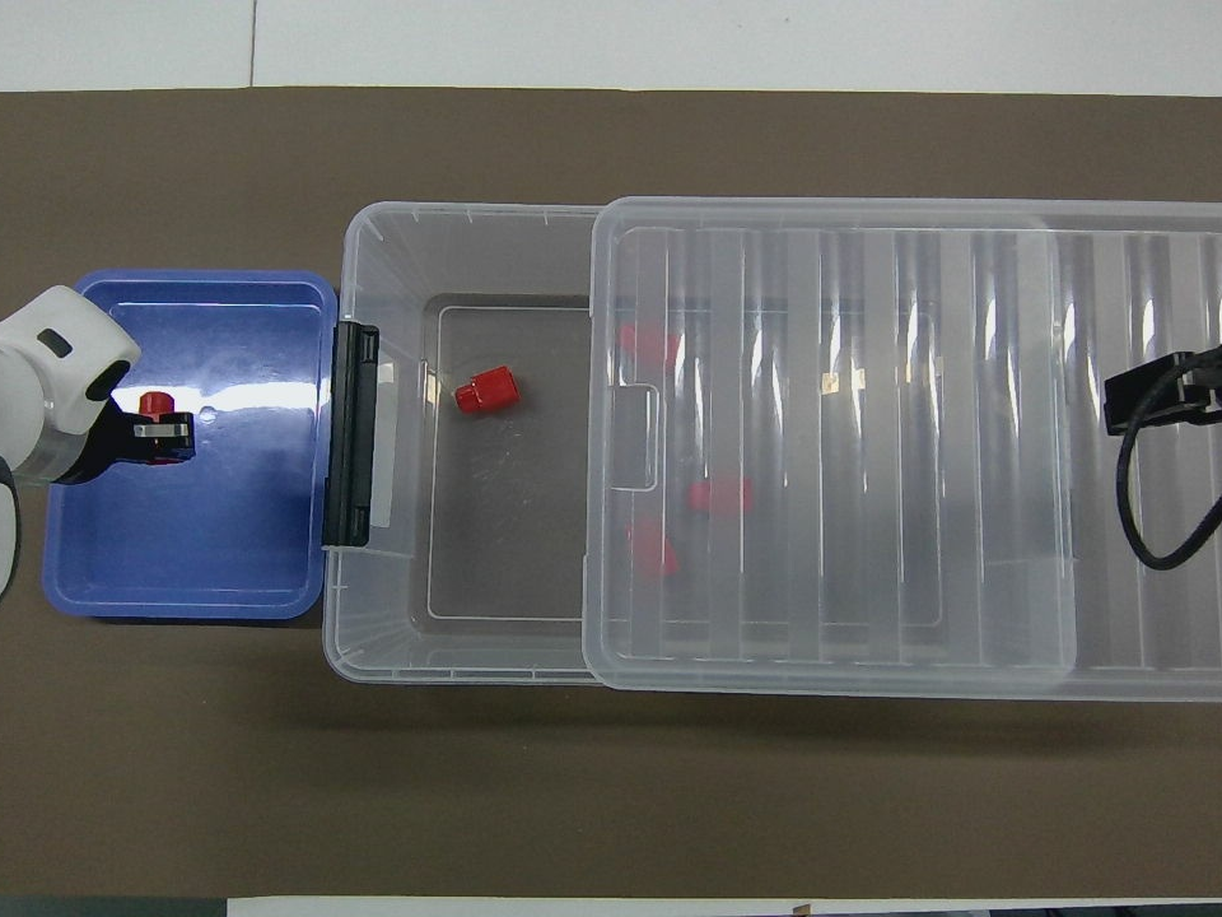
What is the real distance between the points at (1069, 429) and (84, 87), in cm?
100.8
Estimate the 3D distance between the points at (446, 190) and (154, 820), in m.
0.67
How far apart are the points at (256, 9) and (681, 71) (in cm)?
45.0
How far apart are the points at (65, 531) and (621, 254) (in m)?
0.59
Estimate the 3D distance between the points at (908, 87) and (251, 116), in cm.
67.4
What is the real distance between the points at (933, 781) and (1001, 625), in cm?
23.3
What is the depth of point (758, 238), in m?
0.71
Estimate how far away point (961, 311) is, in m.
0.69
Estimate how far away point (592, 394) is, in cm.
68.3
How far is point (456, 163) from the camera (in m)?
0.89
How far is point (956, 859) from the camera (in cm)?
81.4
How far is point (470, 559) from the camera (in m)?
0.84
